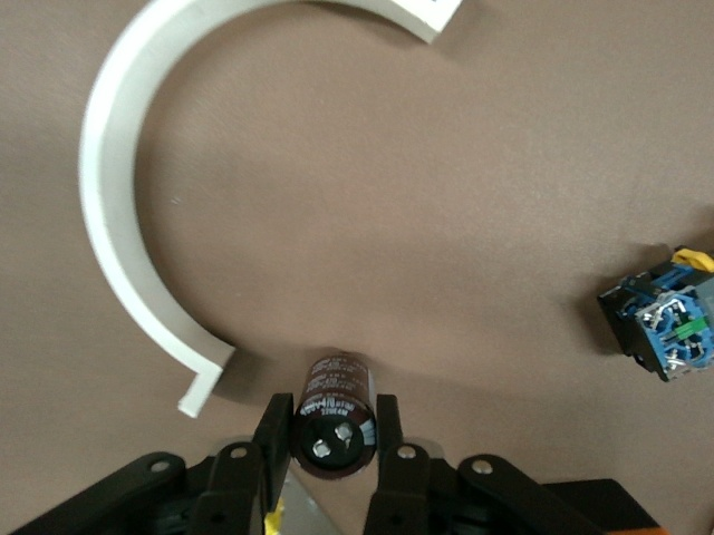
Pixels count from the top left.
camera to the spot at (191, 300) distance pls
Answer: about 181 mm
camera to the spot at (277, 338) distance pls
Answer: about 185 mm
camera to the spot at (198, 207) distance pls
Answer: about 174 mm
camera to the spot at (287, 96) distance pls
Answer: about 168 mm
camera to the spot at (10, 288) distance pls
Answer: about 178 mm
